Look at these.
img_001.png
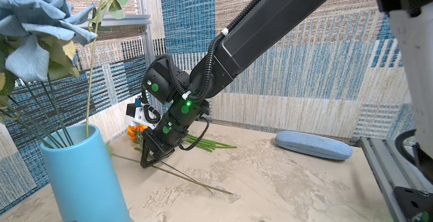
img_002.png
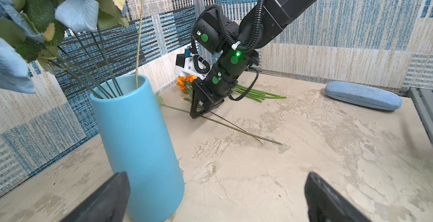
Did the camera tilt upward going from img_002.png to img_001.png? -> Yes
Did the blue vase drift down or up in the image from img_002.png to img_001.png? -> Down
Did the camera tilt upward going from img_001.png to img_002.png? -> No
